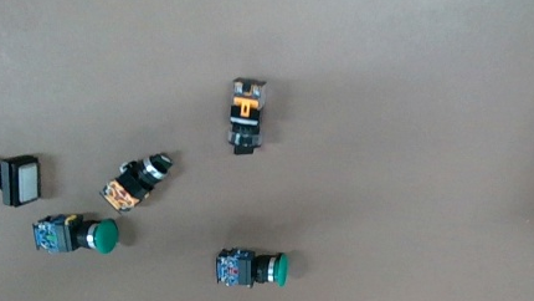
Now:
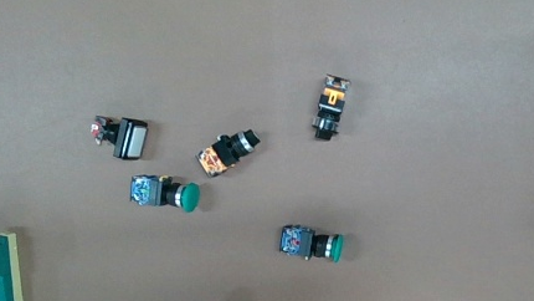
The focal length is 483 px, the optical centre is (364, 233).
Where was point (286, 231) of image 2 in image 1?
[221, 261]
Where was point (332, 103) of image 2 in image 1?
[245, 115]
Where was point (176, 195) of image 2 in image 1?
[88, 238]
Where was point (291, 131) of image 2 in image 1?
[206, 147]
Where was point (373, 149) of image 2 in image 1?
[305, 156]
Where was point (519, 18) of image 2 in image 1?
out of view
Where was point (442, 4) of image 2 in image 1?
out of view
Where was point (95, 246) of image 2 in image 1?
[15, 297]
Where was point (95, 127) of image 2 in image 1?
out of view
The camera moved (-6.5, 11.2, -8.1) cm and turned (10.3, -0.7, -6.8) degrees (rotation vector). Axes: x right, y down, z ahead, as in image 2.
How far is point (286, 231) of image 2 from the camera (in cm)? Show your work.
Match in image 1: (221, 261)
Lens distortion: small
Corrected for the turn = (221, 261) rotated by (-10.3, 0.7, 6.8) degrees = (216, 332)
Disparity in y = 332 - 231 = 101 px
Pixels from centre = 332 - 233 = 99 px
Depth = (focal length * move down - pixels from centre * move ahead) / disparity = (483 * 11.2 - 99 * (-8.1)) / 101 = (5409.6 - (-801.9)) / 101 = 6211.5 / 101 = 61.5 cm
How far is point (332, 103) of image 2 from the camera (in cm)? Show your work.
Match in image 1: (245, 115)
Lens distortion: small
Corrected for the turn = (245, 115) rotated by (-10.3, 0.7, 6.8) degrees = (264, 192)
Disparity in y = 192 - 103 = 89 px
Pixels from centre = 192 - 233 = -41 px
Depth = (focal length * move down - pixels from centre * move ahead) / disparity = (483 * 11.2 - (-41) * (-8.1)) / 89 = (5409.6 - 332.1) / 89 = 5077.5 / 89 = 57.1 cm
